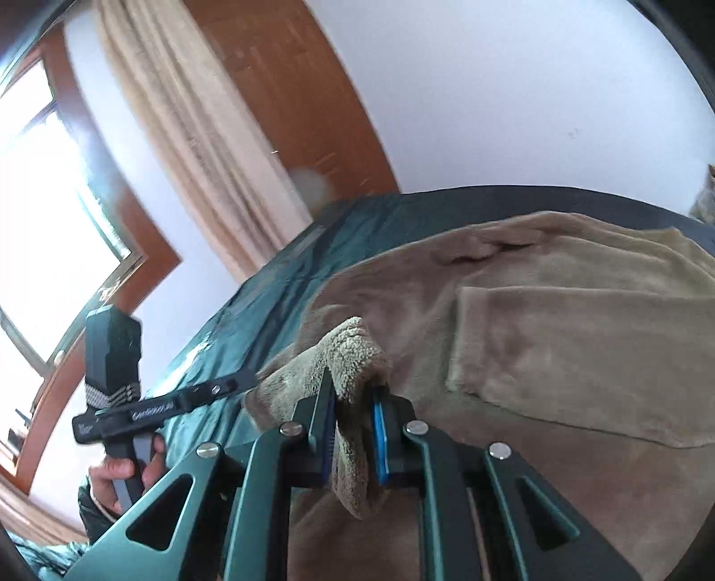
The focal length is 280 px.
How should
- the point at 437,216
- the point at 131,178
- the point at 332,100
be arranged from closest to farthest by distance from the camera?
the point at 437,216
the point at 131,178
the point at 332,100

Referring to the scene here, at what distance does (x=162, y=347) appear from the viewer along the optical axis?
43.16 inches

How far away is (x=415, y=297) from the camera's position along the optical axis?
0.962ft

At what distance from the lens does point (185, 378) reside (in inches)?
16.58

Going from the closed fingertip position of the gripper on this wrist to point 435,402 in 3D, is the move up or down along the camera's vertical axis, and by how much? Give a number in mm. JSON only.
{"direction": "down", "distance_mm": 43}

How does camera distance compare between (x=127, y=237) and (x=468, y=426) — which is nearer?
(x=468, y=426)

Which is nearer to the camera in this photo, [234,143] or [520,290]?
[520,290]

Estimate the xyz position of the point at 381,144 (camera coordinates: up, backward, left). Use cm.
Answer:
(115.4, -168.3, -20.5)

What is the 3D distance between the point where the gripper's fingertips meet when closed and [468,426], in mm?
122

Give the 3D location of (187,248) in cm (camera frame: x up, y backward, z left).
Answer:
(28.7, -111.3, 77.6)

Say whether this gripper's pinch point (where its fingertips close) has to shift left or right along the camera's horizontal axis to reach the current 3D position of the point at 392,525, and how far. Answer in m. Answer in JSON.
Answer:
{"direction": "right", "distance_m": 0.029}

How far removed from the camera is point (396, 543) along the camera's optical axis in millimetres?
144

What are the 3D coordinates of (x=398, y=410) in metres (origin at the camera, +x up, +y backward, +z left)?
(-0.035, -0.089, -0.016)

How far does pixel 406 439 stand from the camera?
7.5 cm

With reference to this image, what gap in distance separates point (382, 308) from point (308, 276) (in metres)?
0.229

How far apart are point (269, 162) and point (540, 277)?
1.140 meters

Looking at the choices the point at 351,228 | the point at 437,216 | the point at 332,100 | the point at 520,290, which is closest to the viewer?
the point at 520,290

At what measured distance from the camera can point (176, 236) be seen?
41.79 inches

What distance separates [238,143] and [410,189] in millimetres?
1272

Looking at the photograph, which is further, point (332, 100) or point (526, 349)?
point (332, 100)

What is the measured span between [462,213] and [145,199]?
128.0cm

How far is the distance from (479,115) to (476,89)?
160 mm

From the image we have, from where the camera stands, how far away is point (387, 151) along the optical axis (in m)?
1.698

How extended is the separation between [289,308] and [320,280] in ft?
0.224

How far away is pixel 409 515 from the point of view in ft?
0.518

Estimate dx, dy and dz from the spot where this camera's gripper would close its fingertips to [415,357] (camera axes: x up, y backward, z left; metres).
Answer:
(-0.010, -0.126, -0.059)

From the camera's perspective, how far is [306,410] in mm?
93
